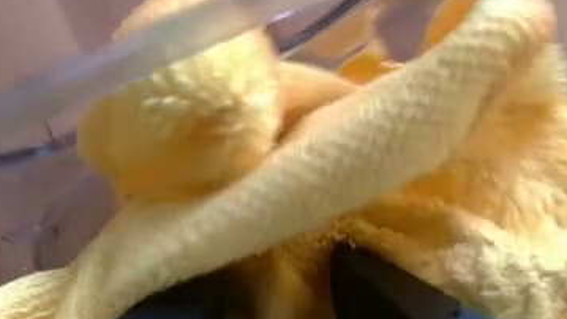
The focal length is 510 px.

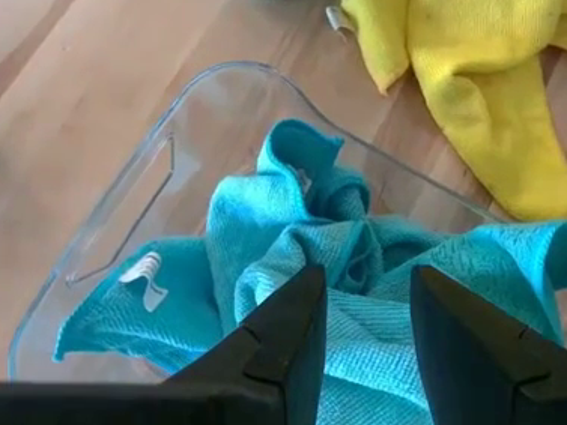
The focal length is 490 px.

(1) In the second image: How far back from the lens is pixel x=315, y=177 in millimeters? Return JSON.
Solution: {"value_mm": 253}
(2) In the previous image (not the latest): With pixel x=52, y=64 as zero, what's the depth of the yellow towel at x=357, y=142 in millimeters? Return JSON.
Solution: {"value_mm": -79}
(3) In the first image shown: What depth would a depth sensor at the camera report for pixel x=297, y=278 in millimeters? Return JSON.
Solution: {"value_mm": 99}
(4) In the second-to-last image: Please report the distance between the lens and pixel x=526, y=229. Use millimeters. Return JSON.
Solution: {"value_mm": 98}
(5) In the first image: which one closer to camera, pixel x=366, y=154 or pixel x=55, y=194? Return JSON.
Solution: {"value": "pixel x=366, y=154"}
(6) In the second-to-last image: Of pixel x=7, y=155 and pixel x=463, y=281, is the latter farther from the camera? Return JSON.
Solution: {"value": false}
